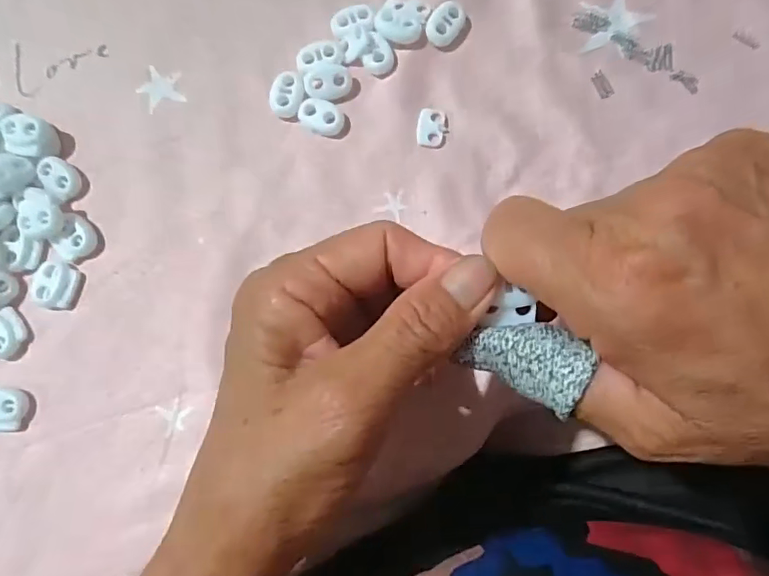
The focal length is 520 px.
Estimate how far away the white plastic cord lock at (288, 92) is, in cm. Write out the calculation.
Edges: (286, 71), (286, 119)
True size ≈ 2.3 cm
Size in pixels = 119 - 71 = 48 px
Depth = focal length * true size / size in pixels = 520 * 2.3 / 48 = 24.9 cm
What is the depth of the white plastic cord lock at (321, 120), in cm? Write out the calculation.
Edges: (297, 117), (345, 117)
True size ≈ 2.3 cm
Size in pixels = 345 - 297 = 48 px
Depth = focal length * true size / size in pixels = 520 * 2.3 / 48 = 24.9 cm
